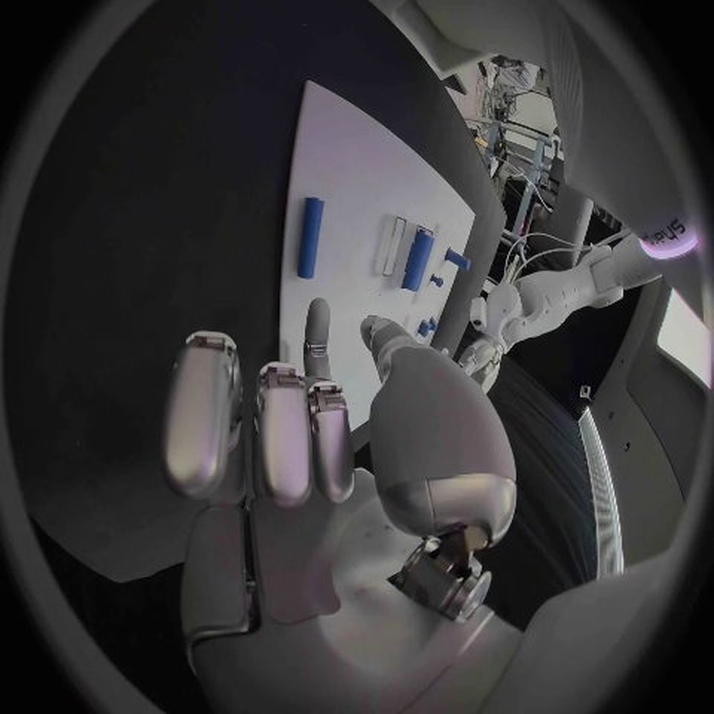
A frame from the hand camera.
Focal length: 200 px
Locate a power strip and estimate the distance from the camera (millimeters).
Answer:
no power strip in view
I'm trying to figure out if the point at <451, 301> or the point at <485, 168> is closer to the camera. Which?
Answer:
point at <485, 168>
